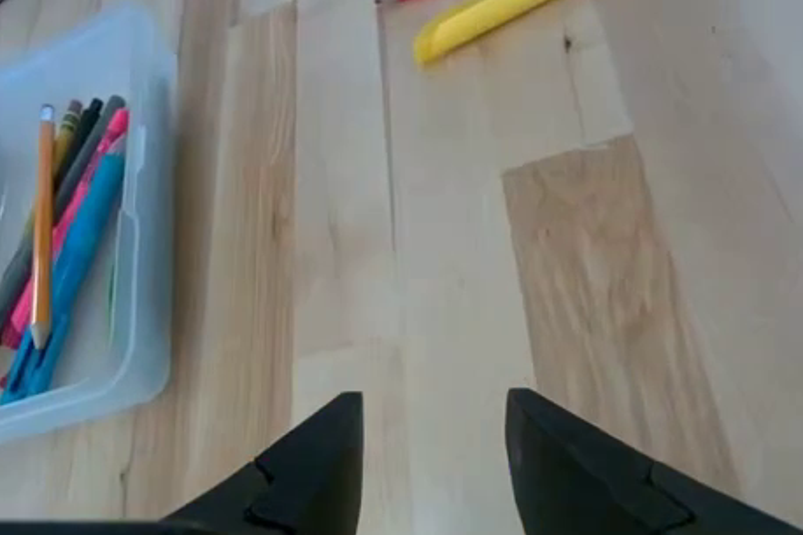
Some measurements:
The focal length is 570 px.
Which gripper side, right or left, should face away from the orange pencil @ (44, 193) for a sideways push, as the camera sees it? right
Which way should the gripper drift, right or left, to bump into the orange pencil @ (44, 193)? left
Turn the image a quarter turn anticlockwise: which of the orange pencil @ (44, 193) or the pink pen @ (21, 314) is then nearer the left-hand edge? the orange pencil
